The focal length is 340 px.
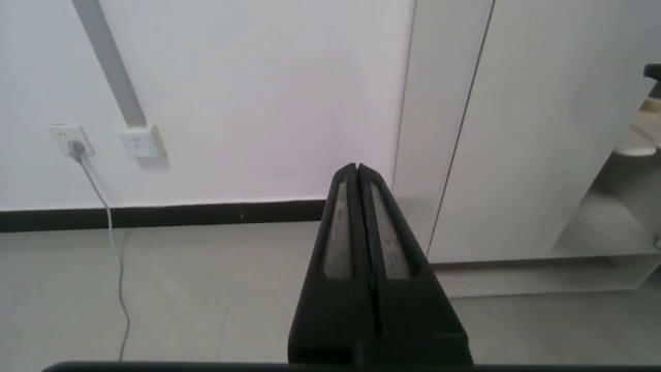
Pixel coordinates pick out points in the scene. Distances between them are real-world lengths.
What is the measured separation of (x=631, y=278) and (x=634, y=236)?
115mm

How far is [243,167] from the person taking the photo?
677mm

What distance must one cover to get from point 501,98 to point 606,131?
0.525 feet

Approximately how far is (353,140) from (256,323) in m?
0.384

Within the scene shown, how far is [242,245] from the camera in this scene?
71.6 cm

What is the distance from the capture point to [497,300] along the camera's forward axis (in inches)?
25.27

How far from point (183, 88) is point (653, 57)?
2.077 feet

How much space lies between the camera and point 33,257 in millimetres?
696

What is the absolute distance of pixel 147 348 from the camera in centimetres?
57.3

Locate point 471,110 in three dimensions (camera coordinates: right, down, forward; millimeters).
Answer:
(162, -88, 374)

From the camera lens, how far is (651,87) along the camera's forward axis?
374mm

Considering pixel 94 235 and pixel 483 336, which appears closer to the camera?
pixel 483 336

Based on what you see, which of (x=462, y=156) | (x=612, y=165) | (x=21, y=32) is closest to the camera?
(x=462, y=156)

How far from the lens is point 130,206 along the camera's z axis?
0.713 metres

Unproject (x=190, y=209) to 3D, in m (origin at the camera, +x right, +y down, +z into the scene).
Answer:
(-0.291, 0.043, 0.720)

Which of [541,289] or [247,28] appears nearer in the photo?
[247,28]

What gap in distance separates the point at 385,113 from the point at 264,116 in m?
0.222

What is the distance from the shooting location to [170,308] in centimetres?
62.3

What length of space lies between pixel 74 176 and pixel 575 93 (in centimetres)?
83.4

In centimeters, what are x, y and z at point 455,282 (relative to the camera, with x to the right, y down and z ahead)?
(24.8, 17.9, 64.1)

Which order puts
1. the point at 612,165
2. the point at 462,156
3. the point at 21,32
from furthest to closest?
the point at 612,165 → the point at 21,32 → the point at 462,156

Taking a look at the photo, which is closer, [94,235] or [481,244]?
[481,244]

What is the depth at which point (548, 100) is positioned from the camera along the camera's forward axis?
14.77 inches
